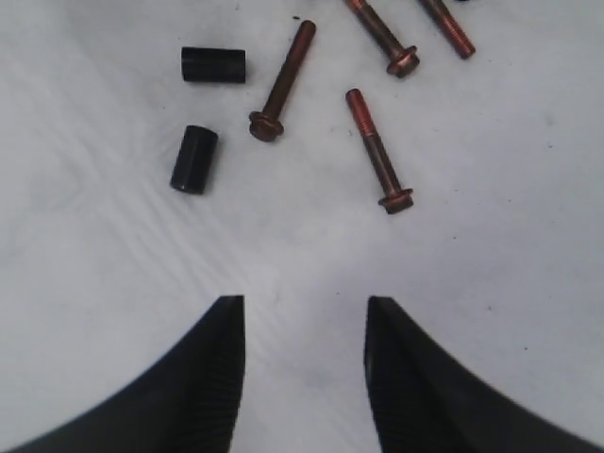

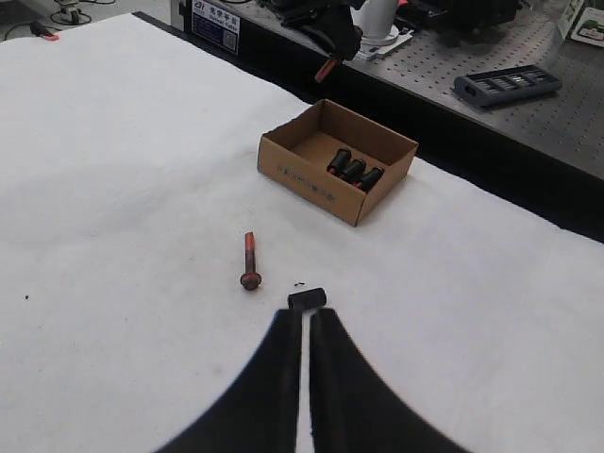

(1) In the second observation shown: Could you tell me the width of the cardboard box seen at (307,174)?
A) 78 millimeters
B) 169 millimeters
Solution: B) 169 millimeters
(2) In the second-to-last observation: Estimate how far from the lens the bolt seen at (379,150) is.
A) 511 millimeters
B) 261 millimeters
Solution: B) 261 millimeters
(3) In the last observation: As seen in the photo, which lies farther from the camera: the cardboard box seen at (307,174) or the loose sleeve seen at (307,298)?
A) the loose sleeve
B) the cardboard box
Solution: B) the cardboard box
